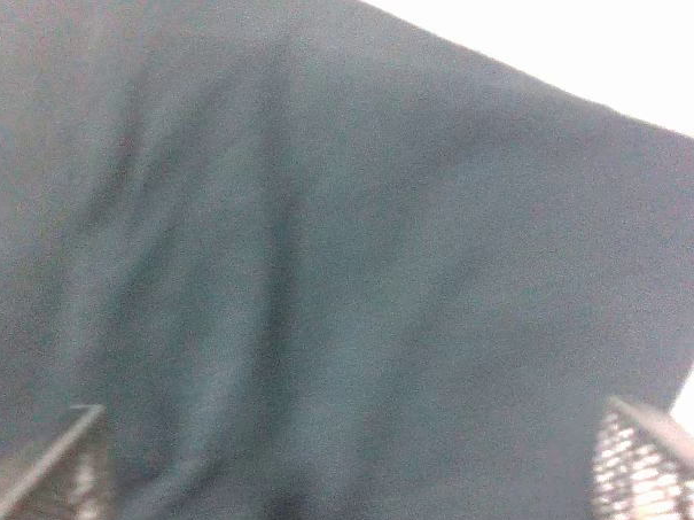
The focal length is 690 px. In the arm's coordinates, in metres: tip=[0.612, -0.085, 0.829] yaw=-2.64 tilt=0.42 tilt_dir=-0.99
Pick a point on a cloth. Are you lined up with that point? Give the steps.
Cloth: at (353, 270)
Going straight down, the gripper lands at: (350, 393)
Offset right in the picture ~ 0.001 m
Offset up in the picture ~ 0.036 m
Picture right, in the arm's axes = (cos(yaw), sin(yaw)) = (cos(-2.64), sin(-2.64)) = (-0.877, -0.481)
Picture up, in the arm's axes = (-sin(yaw), cos(yaw)) = (0.481, -0.877)
Move = offset right * picture right + offset up * picture up = 0.001 * (-0.877, -0.481) + 0.036 * (0.481, -0.877) = (0.016, -0.032) m
Goal = tip + move = (0.612, -0.085) + (0.016, -0.032) = (0.628, -0.117) m
Distance to move = sqrt(0.016**2 + (-0.032)**2) = 0.036 m
Lined up (within 0.02 m)? 0.036 >= 0.02, so no
